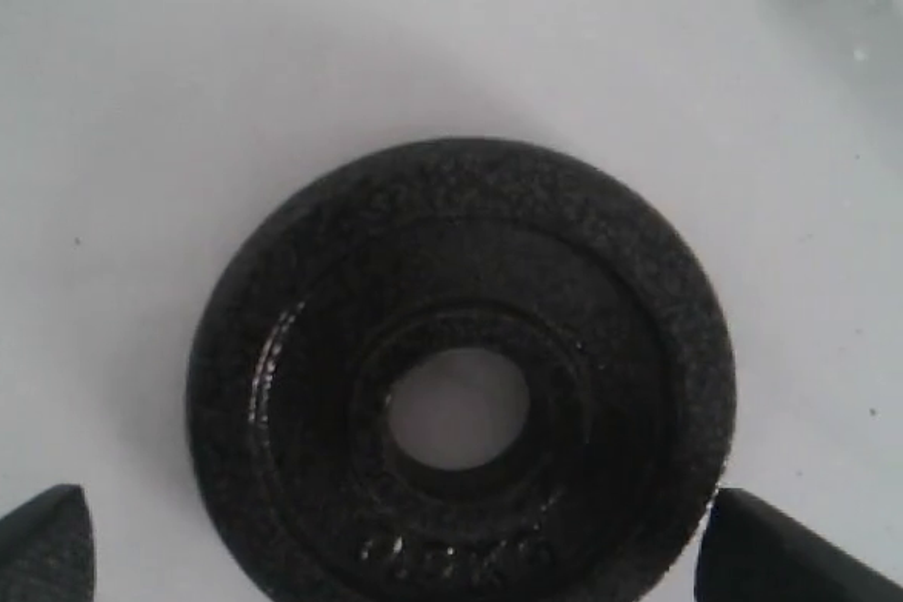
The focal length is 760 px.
horizontal and vertical TCP correction for the white tray near (73, 156): Left: 53 mm and up: 56 mm.
Vertical fingertip aim correction toward the black plate near (302, 401) (wrist cam): Up.
left or right from the jaws to the black plate near (302, 401): Left.
the white tray near (73, 156) forward offset from the fingertips along the gripper's axis: 24 mm.
